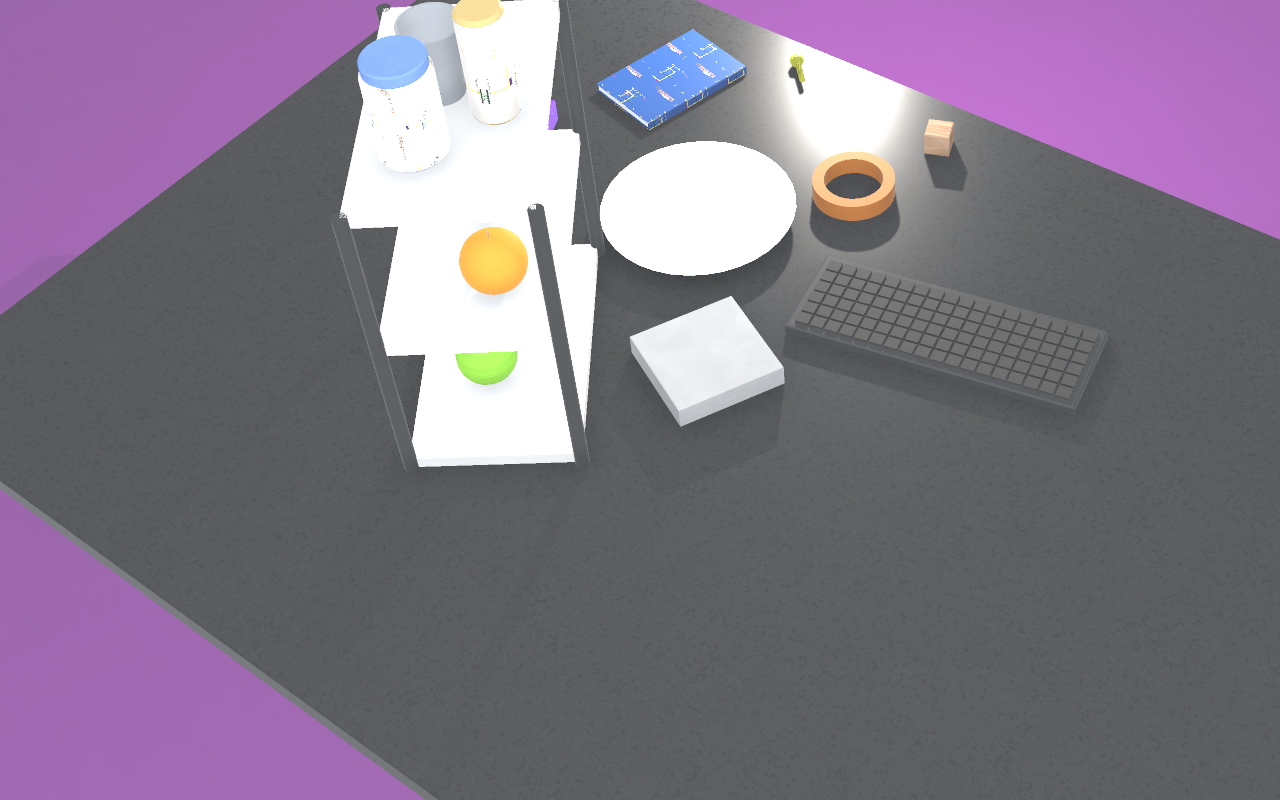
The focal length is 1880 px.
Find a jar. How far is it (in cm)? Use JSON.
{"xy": [403, 103], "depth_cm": 186.1}
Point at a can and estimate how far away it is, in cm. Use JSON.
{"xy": [487, 60], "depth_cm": 190.5}
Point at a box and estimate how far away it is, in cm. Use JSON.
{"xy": [706, 360], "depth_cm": 221.9}
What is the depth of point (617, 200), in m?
2.441
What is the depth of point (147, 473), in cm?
222.5
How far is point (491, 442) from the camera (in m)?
2.186
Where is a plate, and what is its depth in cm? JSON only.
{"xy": [698, 208], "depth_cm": 243.3}
